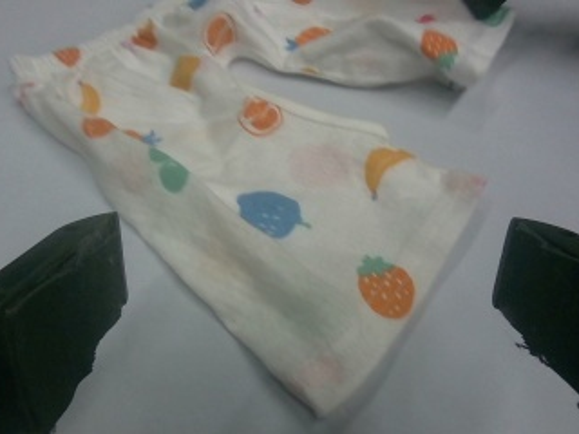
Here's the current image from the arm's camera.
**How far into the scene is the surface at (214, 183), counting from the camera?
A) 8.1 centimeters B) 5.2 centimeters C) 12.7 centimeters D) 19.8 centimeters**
D) 19.8 centimeters

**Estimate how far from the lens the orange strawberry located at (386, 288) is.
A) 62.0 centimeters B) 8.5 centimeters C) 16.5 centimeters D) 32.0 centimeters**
C) 16.5 centimeters

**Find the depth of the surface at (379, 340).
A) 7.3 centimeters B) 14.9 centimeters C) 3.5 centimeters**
B) 14.9 centimeters

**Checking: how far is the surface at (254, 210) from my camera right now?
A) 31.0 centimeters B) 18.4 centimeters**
B) 18.4 centimeters

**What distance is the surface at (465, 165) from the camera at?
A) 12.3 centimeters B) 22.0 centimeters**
B) 22.0 centimeters

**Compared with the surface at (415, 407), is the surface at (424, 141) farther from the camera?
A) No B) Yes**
B) Yes

